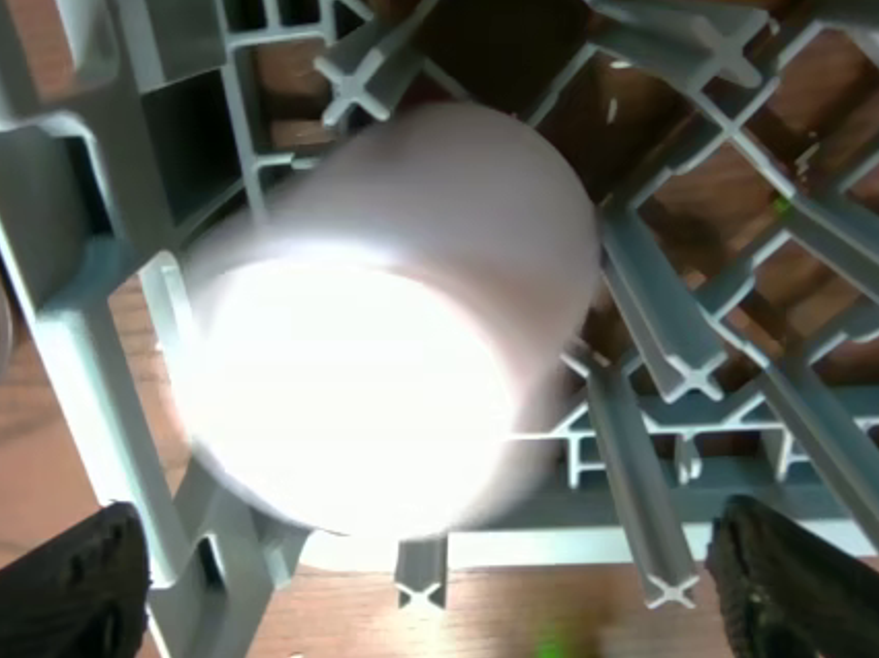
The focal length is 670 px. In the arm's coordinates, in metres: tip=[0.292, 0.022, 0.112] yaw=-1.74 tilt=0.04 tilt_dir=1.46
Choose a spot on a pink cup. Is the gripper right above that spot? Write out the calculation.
Pink cup: at (380, 337)
Where the gripper would land: (421, 468)
Offset right in the image ≈ -0.007 m
Offset up in the image ≈ 0.023 m
Image right, in the arm's axes = (cos(yaw), sin(yaw)) = (cos(-1.74), sin(-1.74)) = (-0.168, -0.986)
Image up, in the arm's axes = (-sin(yaw), cos(yaw)) = (0.986, -0.168)
Move = offset right * image right + offset up * image up = -0.007 * (-0.168, -0.986) + 0.023 * (0.986, -0.168) = (0.024, 0.003) m
Goal = tip + move = (0.292, 0.022) + (0.024, 0.003) = (0.316, 0.025) m
Distance to move = sqrt(0.024^2 + 0.003^2) = 0.024 m
Lined up (within 0.02 m)? 0.024 >= 0.02, so no
